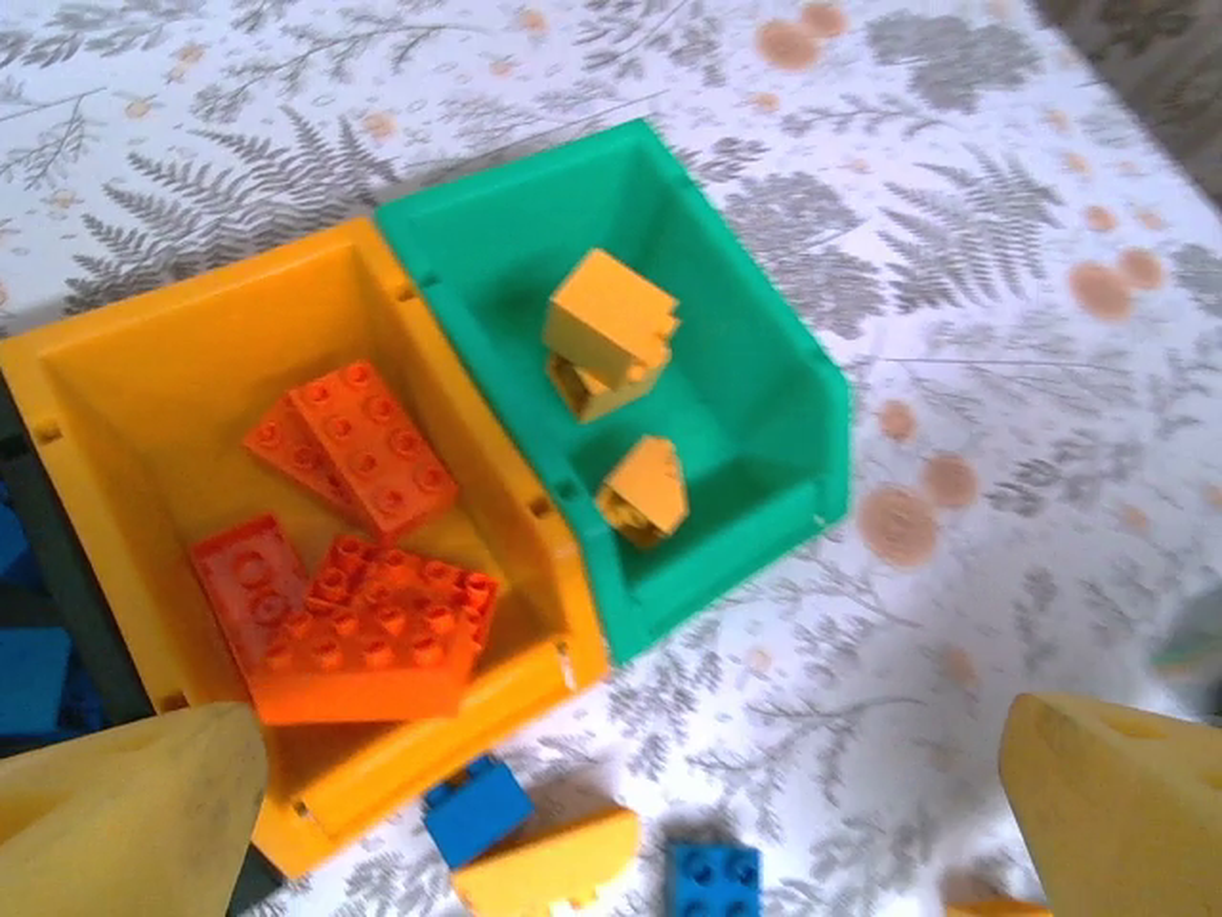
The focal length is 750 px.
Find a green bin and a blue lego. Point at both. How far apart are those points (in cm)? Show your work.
Green bin: pixel (764, 325), depth ≈ 28.7 cm
Blue lego: pixel (480, 809), depth ≈ 24.3 cm
Gap across the image ≈ 19.5 cm
Depth gap = 28.7 - 24.3 = 4.4 cm
Straight-line distance = sqrt(gap across the image^2 + depth gap^2) = sqrt(19.5^2 + 4.4^2) = 20.0 cm
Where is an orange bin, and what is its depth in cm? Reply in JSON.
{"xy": [115, 365], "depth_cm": 23.9}
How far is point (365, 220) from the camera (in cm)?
25.9
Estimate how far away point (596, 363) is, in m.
0.295
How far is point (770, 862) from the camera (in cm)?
28.4
